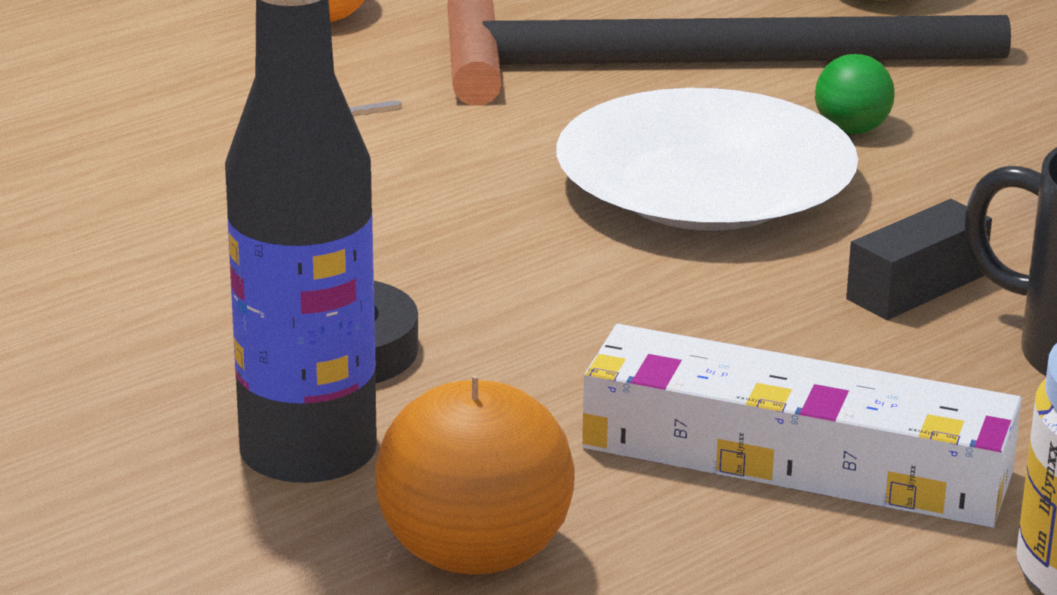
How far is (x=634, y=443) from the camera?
1.155 meters

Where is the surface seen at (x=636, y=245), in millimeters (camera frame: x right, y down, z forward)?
(54, -26, 1329)

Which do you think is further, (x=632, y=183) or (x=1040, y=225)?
(x=632, y=183)

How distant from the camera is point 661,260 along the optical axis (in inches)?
51.79

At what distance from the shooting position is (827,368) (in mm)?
1152

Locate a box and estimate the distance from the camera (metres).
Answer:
[802,423], 1.122 metres

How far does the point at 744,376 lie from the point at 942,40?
1.413 feet

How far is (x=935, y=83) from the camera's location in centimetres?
150.0

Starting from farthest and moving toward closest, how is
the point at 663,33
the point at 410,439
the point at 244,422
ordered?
the point at 663,33 > the point at 244,422 > the point at 410,439

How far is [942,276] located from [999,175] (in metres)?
0.071

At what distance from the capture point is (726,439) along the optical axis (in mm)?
1138

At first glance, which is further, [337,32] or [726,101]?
[337,32]

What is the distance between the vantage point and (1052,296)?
120.4 cm

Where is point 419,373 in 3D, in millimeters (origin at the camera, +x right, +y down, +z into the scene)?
(-50, 35, 1220)

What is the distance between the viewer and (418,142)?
1.427 metres

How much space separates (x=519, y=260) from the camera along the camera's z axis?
131.4 centimetres

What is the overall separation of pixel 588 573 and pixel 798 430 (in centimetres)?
11.3

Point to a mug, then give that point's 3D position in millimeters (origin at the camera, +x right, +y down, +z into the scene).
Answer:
(1043, 252), at (232, -20, 1204)

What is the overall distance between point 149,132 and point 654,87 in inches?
11.10
